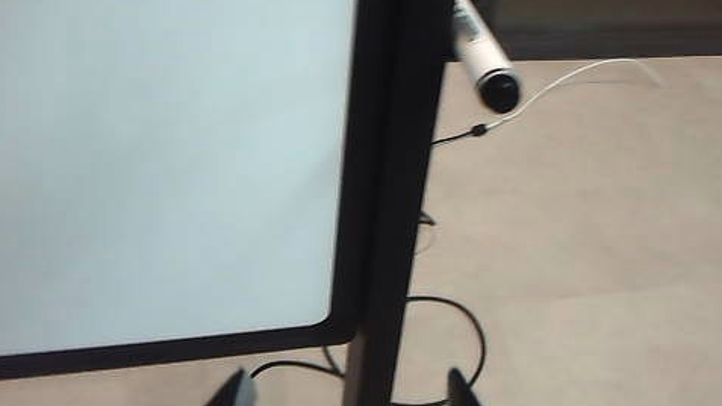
Prompt: Compared with the jaws, is the pen seen at (x=482, y=67) on the left or the right?
Response: Right!

Prompt: Along the gripper's forward direction, how far do the fingertips have left to the pen seen at (x=482, y=67) in cm? Round it.
Response: 16 cm ahead.

Prompt: What forward distance along the gripper's axis separates the fingertips from the frame post seen at (x=403, y=53) in cm? Round it.
Response: That'd be 18 cm.

